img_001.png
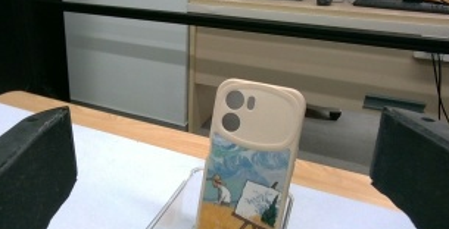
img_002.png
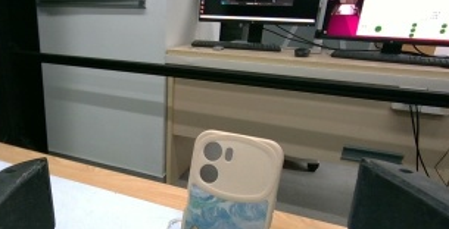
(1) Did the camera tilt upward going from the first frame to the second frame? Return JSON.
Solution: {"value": "yes"}
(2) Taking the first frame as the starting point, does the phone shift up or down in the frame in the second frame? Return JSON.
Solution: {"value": "down"}
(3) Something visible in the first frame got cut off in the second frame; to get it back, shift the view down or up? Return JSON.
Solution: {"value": "down"}
